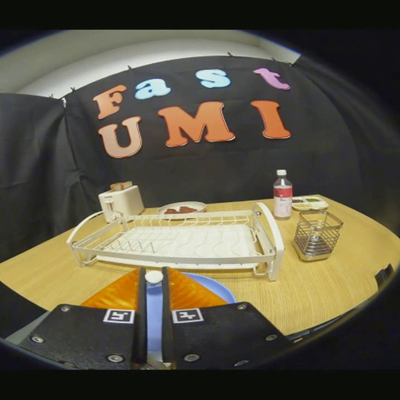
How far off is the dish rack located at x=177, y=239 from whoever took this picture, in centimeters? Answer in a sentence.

The dish rack located at x=177, y=239 has a depth from the camera of 51.7 cm.

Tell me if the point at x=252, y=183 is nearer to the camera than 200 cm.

yep

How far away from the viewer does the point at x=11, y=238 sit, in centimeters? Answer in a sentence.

The point at x=11, y=238 sits 50.8 cm from the camera.

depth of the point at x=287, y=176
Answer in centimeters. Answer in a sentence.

The depth of the point at x=287, y=176 is 82.7 cm.

